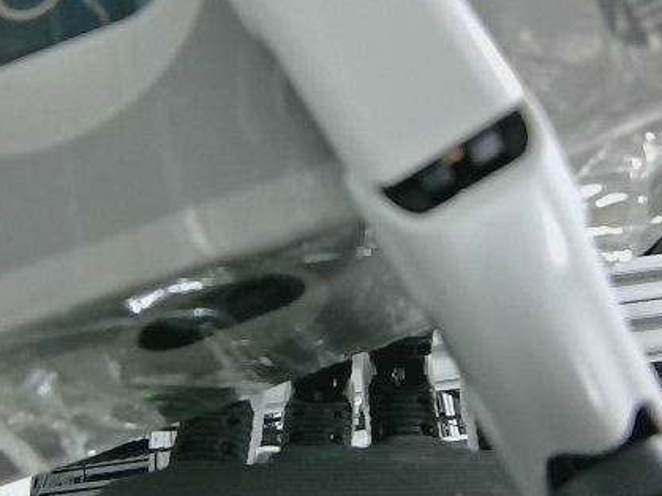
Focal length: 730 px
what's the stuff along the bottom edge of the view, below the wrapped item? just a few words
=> black ribbed robotic-looking parts
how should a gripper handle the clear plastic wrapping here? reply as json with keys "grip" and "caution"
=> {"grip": "pinch a loose fold gently", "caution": "it's thin and shiny, so avoid tearing it or letting it slip"}
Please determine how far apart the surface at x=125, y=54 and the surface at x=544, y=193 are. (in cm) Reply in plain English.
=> It comes to 6.5cm.
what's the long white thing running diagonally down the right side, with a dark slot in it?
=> it's a smooth white plastic-loodevice or tool with a small dark window set into it.
